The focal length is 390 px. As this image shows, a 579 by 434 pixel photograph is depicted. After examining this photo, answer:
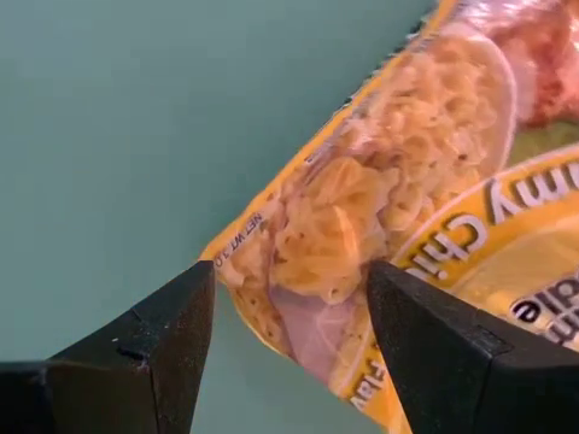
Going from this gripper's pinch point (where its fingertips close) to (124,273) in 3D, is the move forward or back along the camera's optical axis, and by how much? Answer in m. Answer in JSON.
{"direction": "forward", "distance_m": 0.032}

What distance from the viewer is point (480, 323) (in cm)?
7.3

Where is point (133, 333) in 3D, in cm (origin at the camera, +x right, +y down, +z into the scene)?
(-2.6, 1.9, 6.4)

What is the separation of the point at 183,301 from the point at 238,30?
87 mm

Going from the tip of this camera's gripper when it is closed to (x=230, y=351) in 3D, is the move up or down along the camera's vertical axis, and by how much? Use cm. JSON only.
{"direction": "down", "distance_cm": 3.3}

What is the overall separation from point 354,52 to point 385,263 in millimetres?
66

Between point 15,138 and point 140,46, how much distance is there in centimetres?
5.5

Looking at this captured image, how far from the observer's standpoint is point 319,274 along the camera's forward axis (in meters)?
0.111

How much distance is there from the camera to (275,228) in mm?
112

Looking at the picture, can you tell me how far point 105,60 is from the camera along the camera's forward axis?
0.403 ft

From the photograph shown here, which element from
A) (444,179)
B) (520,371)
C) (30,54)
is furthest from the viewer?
(30,54)

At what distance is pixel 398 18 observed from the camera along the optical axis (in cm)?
12.0

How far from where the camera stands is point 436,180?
0.102 metres

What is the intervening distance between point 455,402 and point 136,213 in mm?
111

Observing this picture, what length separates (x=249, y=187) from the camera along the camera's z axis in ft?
0.437

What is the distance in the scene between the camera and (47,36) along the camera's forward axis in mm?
121

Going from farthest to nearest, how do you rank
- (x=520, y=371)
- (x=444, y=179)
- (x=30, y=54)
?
(x=30, y=54)
(x=444, y=179)
(x=520, y=371)

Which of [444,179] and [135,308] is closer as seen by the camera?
[135,308]

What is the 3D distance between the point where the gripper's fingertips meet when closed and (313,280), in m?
0.004

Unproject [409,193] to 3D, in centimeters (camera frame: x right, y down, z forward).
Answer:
(3.1, -0.6, 10.3)

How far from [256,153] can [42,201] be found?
7.9 cm

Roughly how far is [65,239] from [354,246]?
0.104m

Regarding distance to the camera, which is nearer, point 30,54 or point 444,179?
point 444,179

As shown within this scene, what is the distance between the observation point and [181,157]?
5.14 inches

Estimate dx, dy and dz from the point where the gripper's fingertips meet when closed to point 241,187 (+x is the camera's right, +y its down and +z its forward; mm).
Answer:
(-20, -29, 24)

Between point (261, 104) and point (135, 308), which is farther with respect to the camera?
point (261, 104)

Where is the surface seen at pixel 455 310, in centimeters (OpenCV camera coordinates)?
(3.2, 1.8, 7.8)
